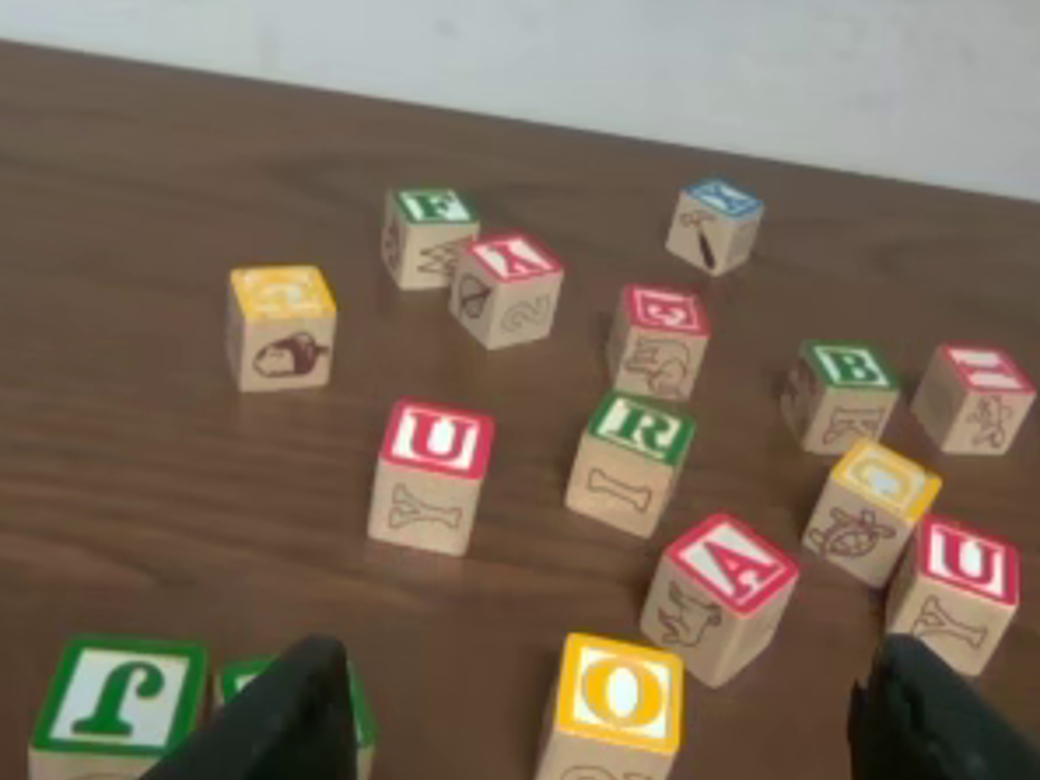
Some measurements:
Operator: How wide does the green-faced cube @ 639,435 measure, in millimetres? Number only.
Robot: 31
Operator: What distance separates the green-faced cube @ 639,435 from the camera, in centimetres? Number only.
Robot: 35.3
